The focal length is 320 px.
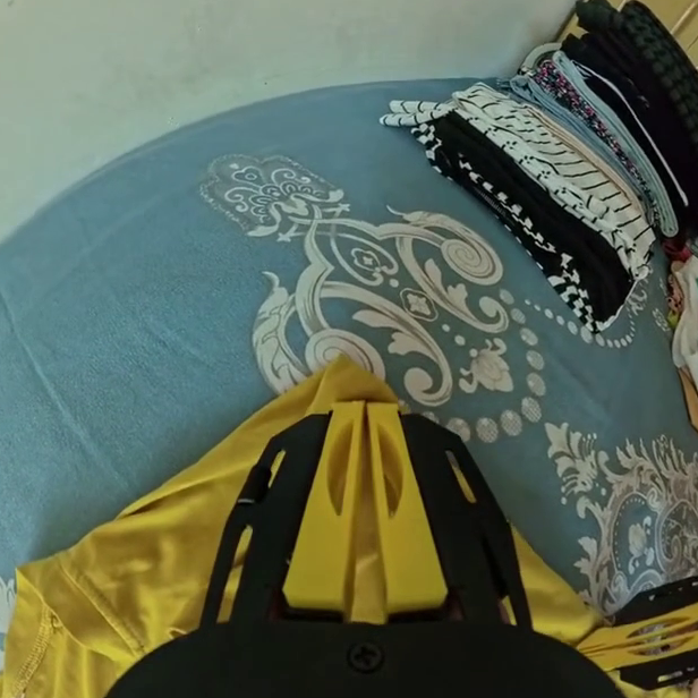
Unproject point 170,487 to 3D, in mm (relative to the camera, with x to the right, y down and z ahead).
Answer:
(-139, 99, 205)

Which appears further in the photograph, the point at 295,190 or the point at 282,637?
the point at 295,190

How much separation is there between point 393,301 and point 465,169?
297 mm

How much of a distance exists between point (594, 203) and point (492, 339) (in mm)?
290

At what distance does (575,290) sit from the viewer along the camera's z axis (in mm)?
400

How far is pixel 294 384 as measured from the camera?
0.899 ft

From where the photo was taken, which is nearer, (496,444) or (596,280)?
(496,444)

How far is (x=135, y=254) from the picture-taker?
30.6 centimetres

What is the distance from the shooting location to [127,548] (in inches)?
6.88

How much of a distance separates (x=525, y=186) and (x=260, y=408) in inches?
18.37

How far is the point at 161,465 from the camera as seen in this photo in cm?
22.2

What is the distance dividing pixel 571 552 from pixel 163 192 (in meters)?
0.643

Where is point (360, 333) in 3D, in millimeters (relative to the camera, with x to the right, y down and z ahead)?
(11, -15, 310)

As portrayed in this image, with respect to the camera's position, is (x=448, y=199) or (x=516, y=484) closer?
(x=516, y=484)

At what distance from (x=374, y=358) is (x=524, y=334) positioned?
0.198 metres

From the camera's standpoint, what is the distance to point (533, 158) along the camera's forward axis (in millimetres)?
398

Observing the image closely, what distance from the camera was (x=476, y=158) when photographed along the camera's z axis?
42.5cm

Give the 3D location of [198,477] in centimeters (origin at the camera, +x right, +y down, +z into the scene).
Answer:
(-11.7, 9.3, 21.4)

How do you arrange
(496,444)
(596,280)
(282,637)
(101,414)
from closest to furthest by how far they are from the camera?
(282,637) < (101,414) < (496,444) < (596,280)

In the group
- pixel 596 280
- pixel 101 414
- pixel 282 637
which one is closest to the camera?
pixel 282 637

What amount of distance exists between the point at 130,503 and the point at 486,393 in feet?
1.138

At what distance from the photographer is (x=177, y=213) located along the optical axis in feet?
1.116

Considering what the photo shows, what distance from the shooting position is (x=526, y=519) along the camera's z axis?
9.84 inches
